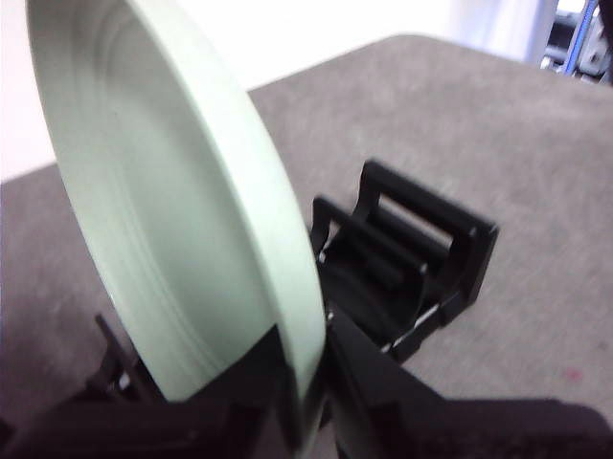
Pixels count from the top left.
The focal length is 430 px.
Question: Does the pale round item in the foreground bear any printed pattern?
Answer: No, its visible surface is plain, without any printed pattern.

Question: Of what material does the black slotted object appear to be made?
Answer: It appears to be made of black plastic.

Question: closer to camera: the green plate @ (181,209) or the rack @ (407,259)? Format: JSON
Answer: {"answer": "green plate"}

Question: Based on this photo, what's the distance between the rack @ (407,259) and the green plate @ (181,209)? I need it in cm. Format: JSON
Answer: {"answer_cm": 15.0}

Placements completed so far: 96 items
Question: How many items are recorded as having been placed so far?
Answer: 96 items

Question: Need to know the nearer one: pixel (90,22) or pixel (433,292). Format: JSON
Answer: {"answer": "pixel (90,22)"}

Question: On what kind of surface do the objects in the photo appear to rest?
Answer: A flat, greyish-brown surface

